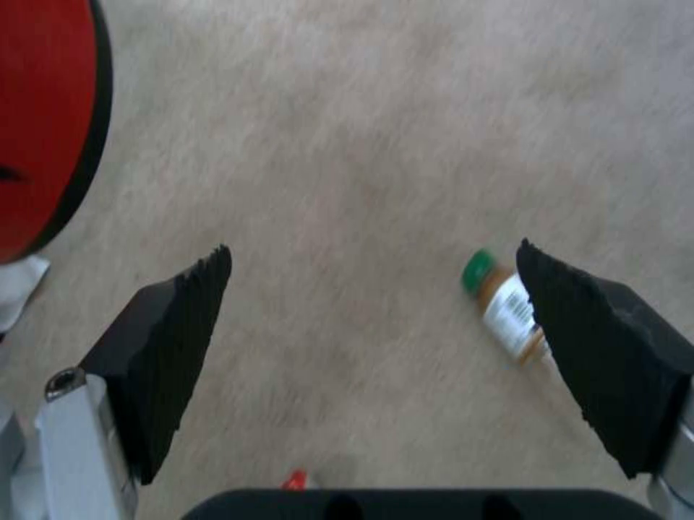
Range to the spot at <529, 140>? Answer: It's roughly 18.7 inches from the lens.
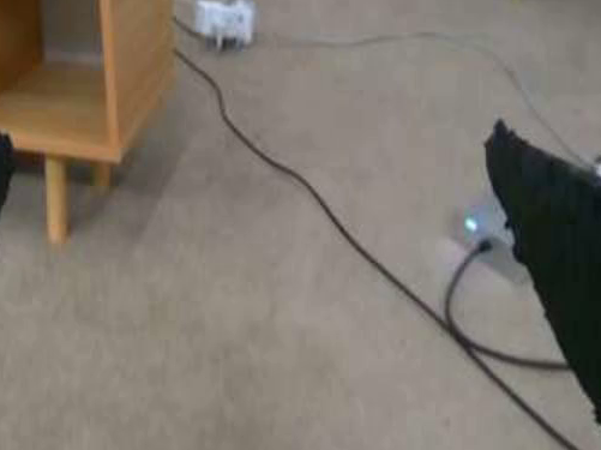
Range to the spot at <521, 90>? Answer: It's roughly 63.6 inches from the lens.
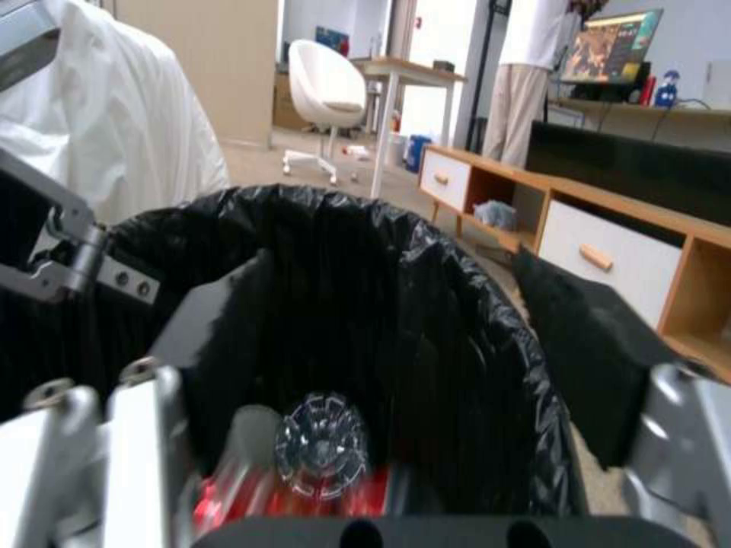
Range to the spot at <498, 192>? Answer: It's roughly 73.8 inches from the lens.
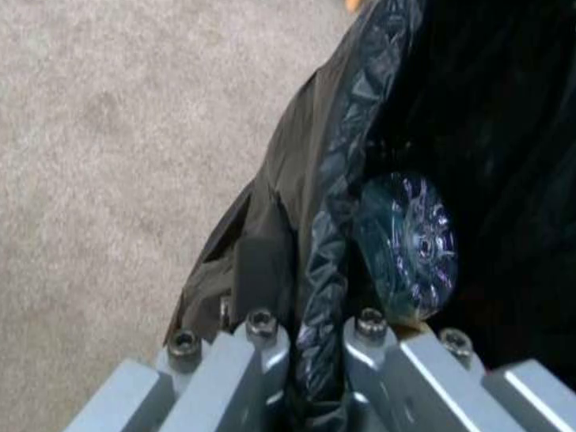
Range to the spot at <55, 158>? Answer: It's roughly 20.2 inches from the lens.
